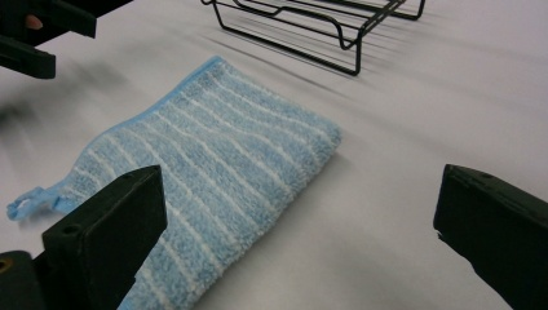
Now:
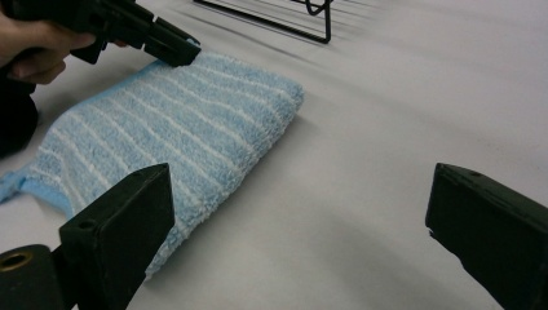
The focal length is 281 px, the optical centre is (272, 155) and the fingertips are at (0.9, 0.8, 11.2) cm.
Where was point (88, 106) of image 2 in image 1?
[124, 129]
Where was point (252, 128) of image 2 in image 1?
[291, 169]
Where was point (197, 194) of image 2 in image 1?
[233, 232]
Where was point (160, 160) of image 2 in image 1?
[195, 191]
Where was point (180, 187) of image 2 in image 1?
[217, 224]
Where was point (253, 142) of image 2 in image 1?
[291, 183]
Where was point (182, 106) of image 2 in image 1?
[218, 134]
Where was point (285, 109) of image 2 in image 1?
[325, 151]
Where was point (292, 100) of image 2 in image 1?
[332, 143]
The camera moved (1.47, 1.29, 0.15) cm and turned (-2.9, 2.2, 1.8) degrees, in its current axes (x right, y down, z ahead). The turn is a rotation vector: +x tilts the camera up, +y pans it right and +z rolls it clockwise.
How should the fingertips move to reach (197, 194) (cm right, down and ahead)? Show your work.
Same point in image 1: (233, 232)
Lens distortion: small
Corrected for the turn = (233, 232) rotated by (2.9, -2.2, -1.8) degrees = (225, 219)
Shift in x = 225 - 197 = 28 px
Pixels from centre = 225 - 272 = -47 px
Depth = (focal length * move right - pixels from centre * move ahead) / shift = (281 * 1.47 - (-47) * 0.15) / 28 = (413.07 - (-7.05)) / 28 = 420.12 / 28 = 15.0 cm
Right of the camera = (x - centre x) * depth / focal length = (197 - 272) * 15.0 / 281 = -4.0 cm
Down from the camera = (y - centre y) * depth / focal length = (194 - 155) * 15.0 / 281 = 2.1 cm
From the fingertips = (right, down, depth) - fingertips = (-4.0, 2.1, 15.0) - (0.9, 0.8, 11.2) = (-4.9, 1.3, 3.8) cm
Between the fingers? no
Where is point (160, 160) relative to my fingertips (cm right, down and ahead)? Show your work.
Same point in image 1: (195, 191)
Lens distortion: small
Corrected for the turn = (195, 191) rotated by (2.9, -2.2, -1.8) degrees = (185, 180)
Shift in x = 185 - 160 = 25 px
Pixels from centre = 185 - 272 = -87 px
Depth = (focal length * move right - pixels from centre * move ahead) / shift = (281 * 1.47 - (-87) * 0.15) / 25 = (413.07 - (-13.05)) / 25 = 426.12 / 25 = 17.0 cm
Right of the camera = (x - centre x) * depth / focal length = (160 - 272) * 17.0 / 281 = -6.8 cm
Down from the camera = (y - centre y) * depth / focal length = (160 - 155) * 17.0 / 281 = 0.3 cm
From the fingertips = (right, down, depth) - fingertips = (-6.8, 0.3, 17.0) - (0.9, 0.8, 11.2) = (-7.7, -0.5, 5.8) cm
Between the fingers? no
